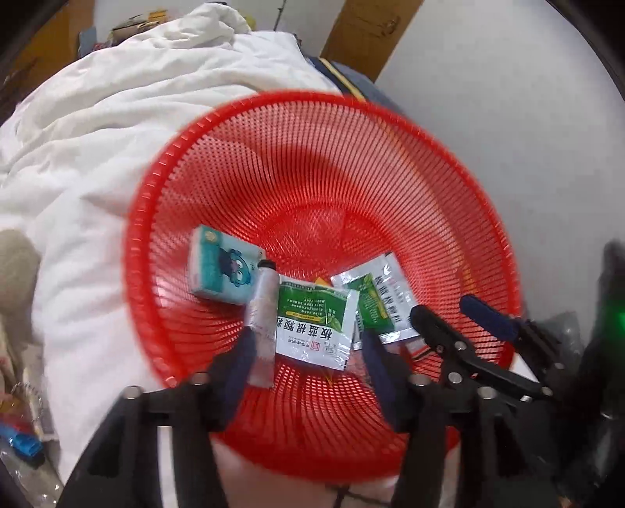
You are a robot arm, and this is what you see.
How far does the camera sit from point 191,201 in centimetres? Tell me briefly. Answer: Depth: 17.2 cm.
For point 232,222 and point 347,199, which is farther from the camera? Tell me briefly. Answer: The more distant is point 347,199.
the depth at point 271,338 in centimetres? Tell me briefly. Answer: About 17.4 cm.
Does point 196,257 lie farther from the camera than point 290,181? Answer: No.
